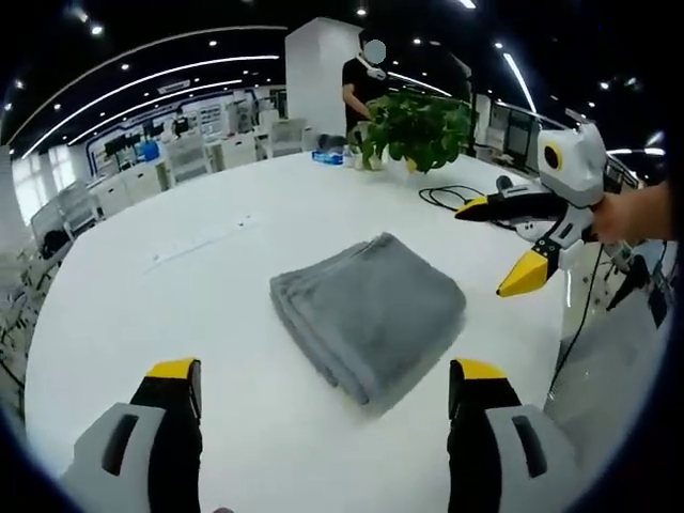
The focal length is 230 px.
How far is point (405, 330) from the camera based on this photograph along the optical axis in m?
0.21

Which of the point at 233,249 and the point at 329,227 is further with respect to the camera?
the point at 329,227

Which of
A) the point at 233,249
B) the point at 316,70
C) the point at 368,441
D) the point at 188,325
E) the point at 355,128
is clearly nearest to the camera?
the point at 368,441

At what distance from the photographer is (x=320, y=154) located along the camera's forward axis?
879 millimetres

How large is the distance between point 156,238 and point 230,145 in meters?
2.25

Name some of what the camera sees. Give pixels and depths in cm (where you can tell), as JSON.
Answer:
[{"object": "potted plant", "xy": [415, 126], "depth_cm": 53.4}, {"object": "thin strip", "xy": [200, 242], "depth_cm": 40.6}, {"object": "white table", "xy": [171, 310], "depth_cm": 26.2}, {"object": "black cable", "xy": [451, 196]}, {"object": "grey towel", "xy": [369, 308], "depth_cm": 23.2}, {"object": "person", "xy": [368, 86], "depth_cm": 120.5}]

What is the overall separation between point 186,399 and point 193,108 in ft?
21.50

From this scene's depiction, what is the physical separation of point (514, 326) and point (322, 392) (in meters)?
0.27

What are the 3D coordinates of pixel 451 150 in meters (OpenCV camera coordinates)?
(0.332, -0.315, 0.530)

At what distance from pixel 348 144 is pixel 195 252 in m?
0.61

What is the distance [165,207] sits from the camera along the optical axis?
58.1 cm

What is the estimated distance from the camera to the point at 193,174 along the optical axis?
201.7 cm

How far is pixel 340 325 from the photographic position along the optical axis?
0.21 m

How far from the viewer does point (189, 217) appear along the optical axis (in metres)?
0.50

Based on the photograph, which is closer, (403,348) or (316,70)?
(403,348)

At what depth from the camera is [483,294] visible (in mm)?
292

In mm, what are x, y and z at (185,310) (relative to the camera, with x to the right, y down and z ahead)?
(-211, 70, 265)

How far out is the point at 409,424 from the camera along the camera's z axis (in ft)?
0.53
